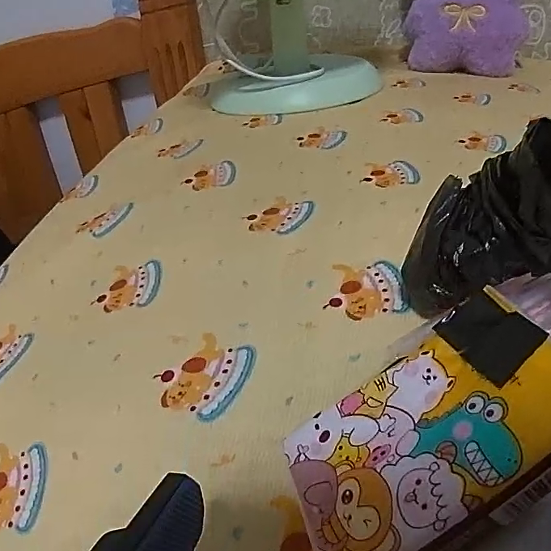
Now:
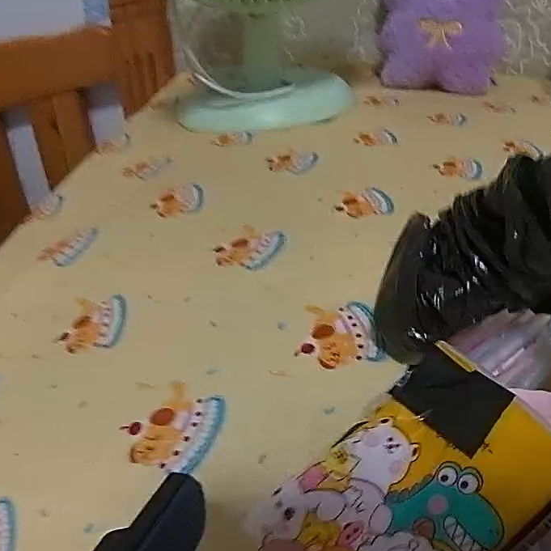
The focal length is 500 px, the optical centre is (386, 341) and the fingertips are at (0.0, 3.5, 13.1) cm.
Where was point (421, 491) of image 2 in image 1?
[449, 417]
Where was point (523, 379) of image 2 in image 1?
[549, 325]
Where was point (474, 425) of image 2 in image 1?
[507, 360]
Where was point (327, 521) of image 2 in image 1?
[358, 444]
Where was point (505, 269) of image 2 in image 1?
[521, 230]
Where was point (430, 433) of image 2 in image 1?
[465, 366]
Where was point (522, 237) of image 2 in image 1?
[536, 198]
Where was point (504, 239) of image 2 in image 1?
[519, 199]
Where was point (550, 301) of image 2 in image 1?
out of view
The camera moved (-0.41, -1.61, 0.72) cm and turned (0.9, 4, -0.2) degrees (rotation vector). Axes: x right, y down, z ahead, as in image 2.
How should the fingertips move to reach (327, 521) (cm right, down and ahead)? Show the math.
Match in image 1: (358, 444)
Lens distortion: too large to triangulate
Depth by eye ≈ 11.5 cm
Right of the camera ≈ -1.4 cm
Down from the camera ≈ 4.3 cm
Offset = (right, down, depth) - fingertips = (-1.4, 4.3, 11.5) - (0.0, 3.5, 13.1) = (-1.4, 0.8, -1.6) cm
Between the fingers? yes
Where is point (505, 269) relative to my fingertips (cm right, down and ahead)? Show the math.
Match in image 1: (521, 230)
Lens distortion: too large to triangulate
Depth by eye ≈ 15.3 cm
Right of the camera = (x - centre x) × depth / focal length = (505 - 386) × 15.3 / 500 = 3.6 cm
Down from the camera = (y - centre y) × depth / focal length = (269 - 341) × 15.3 / 500 = -2.2 cm
Offset = (right, down, depth) - fingertips = (3.6, -2.2, 15.3) - (0.0, 3.5, 13.1) = (3.6, -5.7, 2.2) cm
Between the fingers? no
